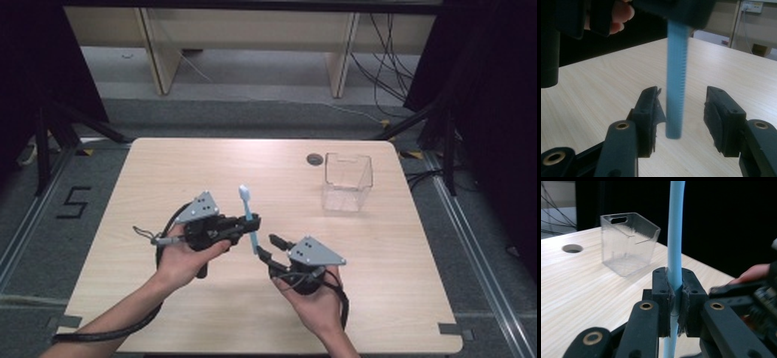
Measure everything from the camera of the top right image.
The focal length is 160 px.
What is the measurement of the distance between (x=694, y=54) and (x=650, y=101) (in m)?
0.399

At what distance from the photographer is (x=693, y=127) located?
230 millimetres

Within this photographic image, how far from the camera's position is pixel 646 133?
72 mm

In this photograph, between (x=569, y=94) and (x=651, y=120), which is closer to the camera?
(x=651, y=120)

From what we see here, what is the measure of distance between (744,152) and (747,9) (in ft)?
5.180

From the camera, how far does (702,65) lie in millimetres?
391

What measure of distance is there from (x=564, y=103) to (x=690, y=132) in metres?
0.222

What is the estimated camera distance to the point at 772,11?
1.165 meters

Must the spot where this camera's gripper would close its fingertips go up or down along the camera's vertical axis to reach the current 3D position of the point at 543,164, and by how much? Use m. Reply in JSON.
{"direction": "down", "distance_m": 0.018}

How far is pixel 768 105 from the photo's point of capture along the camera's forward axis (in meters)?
0.264

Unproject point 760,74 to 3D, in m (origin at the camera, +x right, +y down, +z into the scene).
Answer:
(0.230, -0.031, 0.349)

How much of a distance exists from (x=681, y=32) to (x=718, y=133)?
0.192 ft

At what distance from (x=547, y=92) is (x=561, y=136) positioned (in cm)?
13.5

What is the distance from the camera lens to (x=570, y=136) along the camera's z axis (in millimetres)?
227

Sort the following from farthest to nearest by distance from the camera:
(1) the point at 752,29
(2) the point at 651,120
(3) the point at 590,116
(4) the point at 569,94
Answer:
(1) the point at 752,29 > (4) the point at 569,94 > (3) the point at 590,116 > (2) the point at 651,120

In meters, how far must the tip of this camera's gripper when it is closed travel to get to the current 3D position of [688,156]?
0.115

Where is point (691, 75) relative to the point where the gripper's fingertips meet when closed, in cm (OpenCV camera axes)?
(5.8, -3.5, 24.2)

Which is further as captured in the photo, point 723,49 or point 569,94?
point 723,49

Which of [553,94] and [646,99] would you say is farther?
[553,94]

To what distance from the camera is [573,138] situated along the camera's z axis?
225mm

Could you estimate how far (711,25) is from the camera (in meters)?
1.615

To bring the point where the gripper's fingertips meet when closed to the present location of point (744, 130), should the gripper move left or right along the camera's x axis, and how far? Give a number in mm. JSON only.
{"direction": "right", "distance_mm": 23}

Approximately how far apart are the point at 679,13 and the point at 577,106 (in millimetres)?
260

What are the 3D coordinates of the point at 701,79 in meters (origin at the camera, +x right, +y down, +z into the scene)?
(0.091, -0.018, 0.337)

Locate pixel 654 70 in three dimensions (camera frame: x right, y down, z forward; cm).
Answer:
(-1.0, -4.0, 37.6)

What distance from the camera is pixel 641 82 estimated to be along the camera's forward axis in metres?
0.335

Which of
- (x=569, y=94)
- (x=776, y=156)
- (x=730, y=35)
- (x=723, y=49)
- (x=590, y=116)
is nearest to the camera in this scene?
(x=776, y=156)
